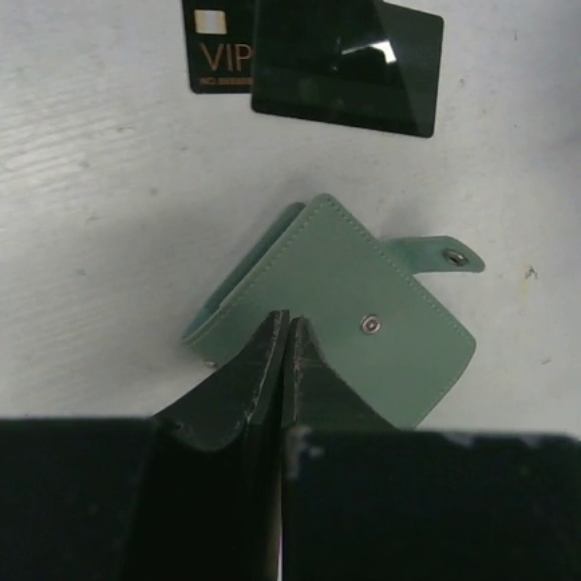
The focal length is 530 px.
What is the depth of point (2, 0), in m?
0.174
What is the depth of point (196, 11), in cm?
19.6
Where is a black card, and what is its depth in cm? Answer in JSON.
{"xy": [343, 59], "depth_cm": 21.8}
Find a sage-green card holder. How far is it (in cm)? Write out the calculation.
Location: (391, 340)
Edge pixels: (237, 268), (474, 349)
Size in the image = sqrt((474 - 237)^2 + (349 - 268)^2) = 250 px
True size ≈ 10.9 cm
Distance = focal length * true size / size in the image = 530 * 10.9 / 250 = 23.1 cm
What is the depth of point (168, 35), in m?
0.194
